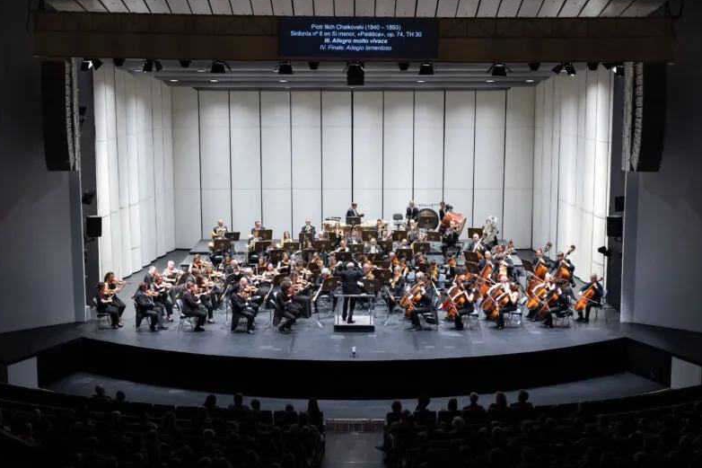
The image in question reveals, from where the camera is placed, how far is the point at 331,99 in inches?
1101

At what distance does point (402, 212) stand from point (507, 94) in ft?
15.4

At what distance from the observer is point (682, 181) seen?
17.3m

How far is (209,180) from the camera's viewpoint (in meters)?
28.1

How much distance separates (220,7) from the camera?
17.6 meters

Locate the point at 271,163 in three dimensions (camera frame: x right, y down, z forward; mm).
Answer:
(-2392, -2135, 28116)

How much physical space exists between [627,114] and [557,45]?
2.22 metres

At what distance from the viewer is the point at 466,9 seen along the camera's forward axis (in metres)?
17.5

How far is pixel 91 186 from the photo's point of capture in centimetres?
1994

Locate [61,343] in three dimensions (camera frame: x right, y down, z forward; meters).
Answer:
(-5.28, 2.00, 17.02)

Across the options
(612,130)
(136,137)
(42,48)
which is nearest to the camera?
(42,48)

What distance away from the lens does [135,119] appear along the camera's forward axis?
2392 centimetres

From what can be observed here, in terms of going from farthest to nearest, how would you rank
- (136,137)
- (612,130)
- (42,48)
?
(136,137) > (612,130) > (42,48)

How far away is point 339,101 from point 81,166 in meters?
10.4

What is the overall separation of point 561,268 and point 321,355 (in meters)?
5.59

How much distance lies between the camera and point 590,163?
22.0 m

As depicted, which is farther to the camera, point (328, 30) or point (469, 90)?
point (469, 90)

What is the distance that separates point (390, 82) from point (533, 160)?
17.7 feet

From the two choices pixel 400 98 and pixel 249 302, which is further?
pixel 400 98

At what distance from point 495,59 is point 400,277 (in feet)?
16.3

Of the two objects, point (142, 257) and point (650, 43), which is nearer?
point (650, 43)

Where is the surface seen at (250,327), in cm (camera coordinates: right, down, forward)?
(-192, 179, 1792)

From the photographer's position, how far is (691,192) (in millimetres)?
17095
